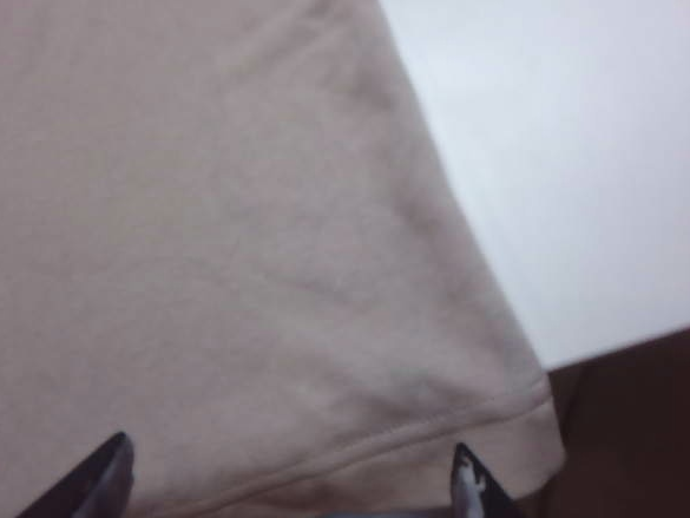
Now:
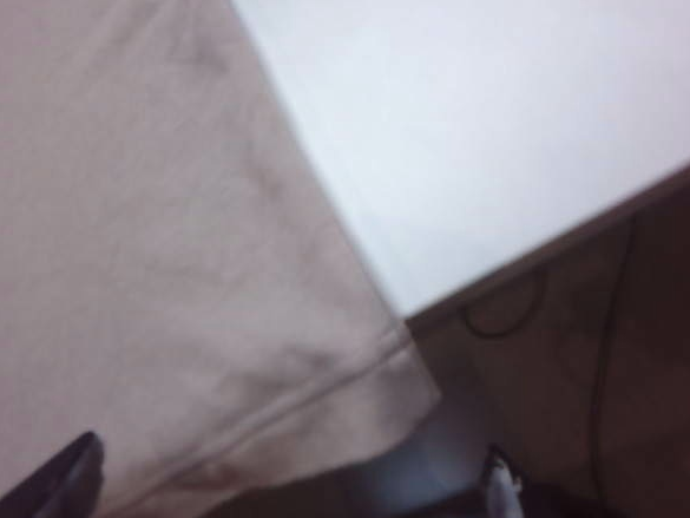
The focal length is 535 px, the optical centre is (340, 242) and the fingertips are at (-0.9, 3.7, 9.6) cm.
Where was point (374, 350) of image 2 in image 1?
[525, 396]
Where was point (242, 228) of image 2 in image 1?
[380, 255]
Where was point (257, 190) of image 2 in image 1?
[402, 223]
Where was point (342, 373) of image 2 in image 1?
[484, 413]
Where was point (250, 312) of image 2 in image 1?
[382, 337]
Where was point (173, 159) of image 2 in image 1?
[312, 177]
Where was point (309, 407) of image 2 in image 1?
[435, 441]
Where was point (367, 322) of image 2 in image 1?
[518, 368]
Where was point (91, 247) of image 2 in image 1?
[203, 243]
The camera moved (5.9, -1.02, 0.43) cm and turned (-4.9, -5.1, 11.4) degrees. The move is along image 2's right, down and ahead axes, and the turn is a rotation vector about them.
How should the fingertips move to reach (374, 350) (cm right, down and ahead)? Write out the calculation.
Match in image 1: (525, 396)
Lens distortion: small
Without the rotation = (525, 396) rotated by (4.9, 5.1, -11.4) degrees = (599, 308)
Shift in x = 599 - 374 = 225 px
Pixels from centre = 599 - 340 = 259 px
Depth = (focal length * move right - pixels from centre * move ahead) / shift = (535 * 5.9 - 259 * 0.43) / 225 = (3156.5 - 111.37) / 225 = 3045.13 / 225 = 13.5 cm
Right of the camera = (x - centre x) * depth / focal length = (374 - 340) * 13.5 / 535 = 0.9 cm
Down from the camera = (y - centre y) * depth / focal length = (350 - 242) * 13.5 / 535 = 2.7 cm
From the fingertips = (right, down, depth) - fingertips = (0.9, 2.7, 13.5) - (-0.9, 3.7, 9.6) = (1.8, -1.0, 3.9) cm
Would closing now pinch that exact spot? no
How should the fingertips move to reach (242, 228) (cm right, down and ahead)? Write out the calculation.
Match in image 1: (380, 255)
Lens distortion: small
Without the rotation = (380, 255) rotated by (4.9, 5.1, -11.4) degrees = (425, 196)
Shift in x = 425 - 242 = 183 px
Pixels from centre = 425 - 340 = 85 px
Depth = (focal length * move right - pixels from centre * move ahead) / shift = (535 * 5.9 - 85 * 0.43) / 183 = (3156.5 - 36.55) / 183 = 3119.95 / 183 = 17.0 cm
Right of the camera = (x - centre x) * depth / focal length = (242 - 340) * 17.0 / 535 = -3.1 cm
Down from the camera = (y - centre y) * depth / focal length = (228 - 242) * 17.0 / 535 = -0.4 cm
From the fingertips = (right, down, depth) - fingertips = (-3.1, -0.4, 17.0) - (-0.9, 3.7, 9.6) = (-2.2, -4.1, 7.4) cm
Would closing now pinch that exact spot? no
